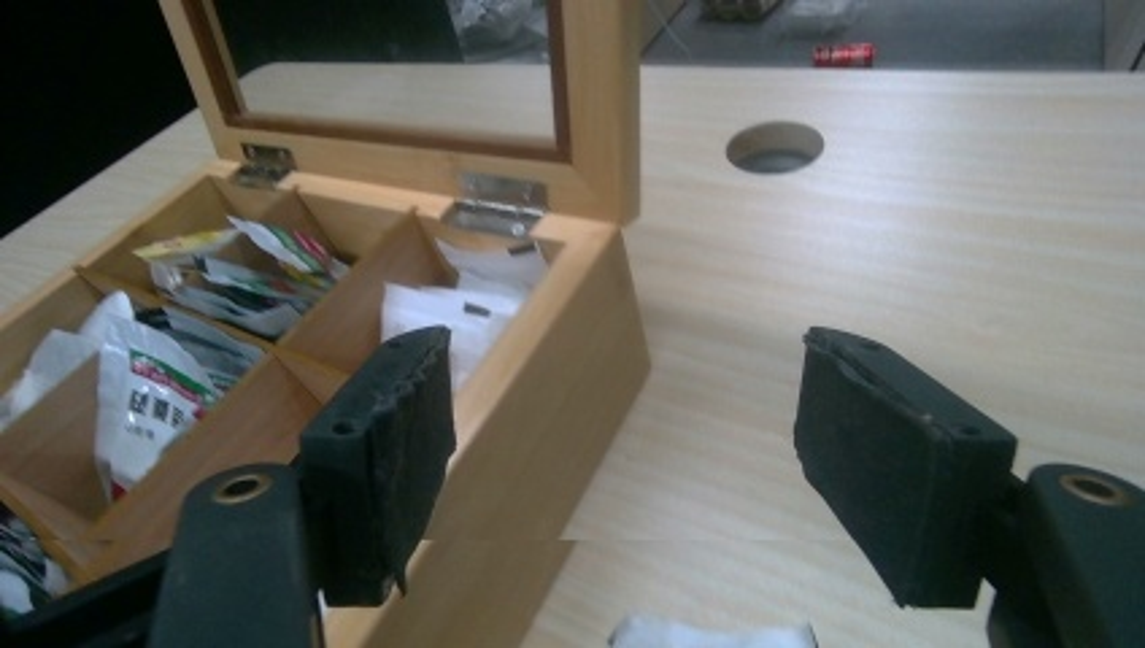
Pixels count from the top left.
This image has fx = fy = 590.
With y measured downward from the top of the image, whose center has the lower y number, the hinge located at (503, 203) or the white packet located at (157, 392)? the hinge
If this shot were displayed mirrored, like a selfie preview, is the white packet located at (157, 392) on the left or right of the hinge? right
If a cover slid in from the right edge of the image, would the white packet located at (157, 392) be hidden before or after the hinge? after
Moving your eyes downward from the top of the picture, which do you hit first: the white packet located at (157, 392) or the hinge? the hinge
